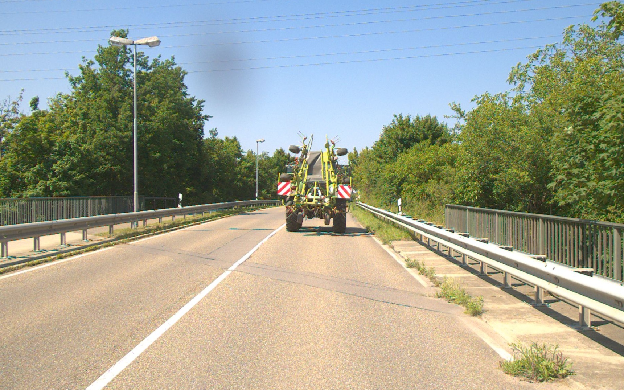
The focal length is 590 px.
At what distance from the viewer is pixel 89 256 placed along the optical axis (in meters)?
13.2

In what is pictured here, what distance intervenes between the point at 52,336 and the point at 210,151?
54927 millimetres

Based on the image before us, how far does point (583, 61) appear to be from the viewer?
18.2 meters

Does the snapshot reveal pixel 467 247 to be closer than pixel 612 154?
No

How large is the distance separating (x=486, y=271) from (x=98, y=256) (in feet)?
27.6

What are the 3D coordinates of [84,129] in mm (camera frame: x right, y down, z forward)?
(-12639, -3476, 32970)

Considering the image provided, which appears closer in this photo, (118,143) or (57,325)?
(57,325)

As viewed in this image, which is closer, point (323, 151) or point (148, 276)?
point (148, 276)

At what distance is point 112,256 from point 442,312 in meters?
8.49

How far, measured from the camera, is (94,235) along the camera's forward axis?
1843 centimetres

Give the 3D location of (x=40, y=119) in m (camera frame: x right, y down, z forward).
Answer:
(-14.30, -3.80, 31.23)

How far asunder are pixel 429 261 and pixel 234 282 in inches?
180

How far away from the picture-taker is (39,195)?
2617 cm

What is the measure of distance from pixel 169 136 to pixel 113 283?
89.8 ft

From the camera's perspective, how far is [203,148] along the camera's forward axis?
54.1m

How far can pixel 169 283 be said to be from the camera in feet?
31.9

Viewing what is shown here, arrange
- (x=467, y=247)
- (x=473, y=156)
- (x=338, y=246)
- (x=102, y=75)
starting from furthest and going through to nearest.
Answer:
(x=102, y=75) → (x=473, y=156) → (x=338, y=246) → (x=467, y=247)

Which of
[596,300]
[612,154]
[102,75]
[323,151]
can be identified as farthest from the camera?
[102,75]

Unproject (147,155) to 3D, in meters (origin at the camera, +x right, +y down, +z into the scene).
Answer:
(-9.66, -2.24, 34.79)

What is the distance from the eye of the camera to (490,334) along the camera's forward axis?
20.5 feet

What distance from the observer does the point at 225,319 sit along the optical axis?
7018 mm

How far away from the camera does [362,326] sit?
6.70 m

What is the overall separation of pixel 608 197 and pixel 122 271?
329 inches
